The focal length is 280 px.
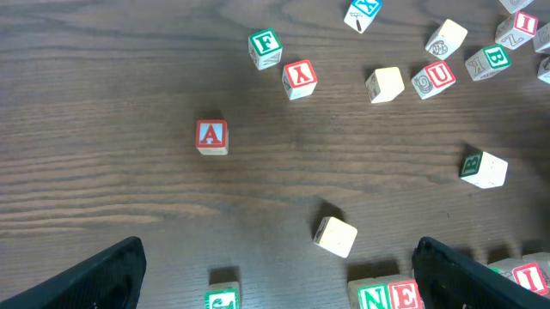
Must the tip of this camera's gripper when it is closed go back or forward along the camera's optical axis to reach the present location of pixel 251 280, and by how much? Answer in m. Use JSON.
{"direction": "forward", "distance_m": 0.189}

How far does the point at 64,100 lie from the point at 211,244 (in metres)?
0.233

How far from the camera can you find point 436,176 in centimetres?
32.8

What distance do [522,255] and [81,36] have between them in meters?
0.577

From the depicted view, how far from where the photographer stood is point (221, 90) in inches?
13.06

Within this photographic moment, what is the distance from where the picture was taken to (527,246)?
1.039 ft

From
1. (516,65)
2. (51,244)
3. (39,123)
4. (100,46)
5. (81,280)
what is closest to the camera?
(81,280)

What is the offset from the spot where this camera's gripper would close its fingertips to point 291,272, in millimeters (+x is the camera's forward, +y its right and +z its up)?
(194, 16, -89)

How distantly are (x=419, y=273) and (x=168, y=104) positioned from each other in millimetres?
305

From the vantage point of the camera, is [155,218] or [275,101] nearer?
[155,218]

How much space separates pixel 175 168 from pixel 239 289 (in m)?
0.143

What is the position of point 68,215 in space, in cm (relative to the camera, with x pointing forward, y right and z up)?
(28.4, -21.4, -6.2)

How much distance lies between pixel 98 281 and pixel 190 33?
0.337 metres

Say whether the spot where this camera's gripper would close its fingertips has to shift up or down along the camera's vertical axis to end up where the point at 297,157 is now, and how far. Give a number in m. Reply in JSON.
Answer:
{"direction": "up", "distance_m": 0.031}

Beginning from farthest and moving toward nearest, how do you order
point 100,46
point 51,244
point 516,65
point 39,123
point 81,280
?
point 516,65 → point 100,46 → point 39,123 → point 51,244 → point 81,280

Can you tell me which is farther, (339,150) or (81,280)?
(339,150)

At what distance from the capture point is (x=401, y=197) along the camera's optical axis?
0.318 metres

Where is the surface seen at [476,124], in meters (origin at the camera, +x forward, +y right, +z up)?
(0.349, 0.252, 0.038)

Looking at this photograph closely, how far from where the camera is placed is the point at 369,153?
1.077 ft

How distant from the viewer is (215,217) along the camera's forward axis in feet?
0.971

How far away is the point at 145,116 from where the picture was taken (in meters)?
0.316

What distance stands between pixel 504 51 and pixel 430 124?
128 millimetres

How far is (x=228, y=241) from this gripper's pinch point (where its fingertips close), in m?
0.210

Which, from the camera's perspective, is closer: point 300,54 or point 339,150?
point 339,150

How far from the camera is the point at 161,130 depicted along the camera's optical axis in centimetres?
31.4

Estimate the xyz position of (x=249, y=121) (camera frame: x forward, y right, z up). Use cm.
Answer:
(32.5, -3.2, 3.9)

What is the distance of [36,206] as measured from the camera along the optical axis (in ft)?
0.930
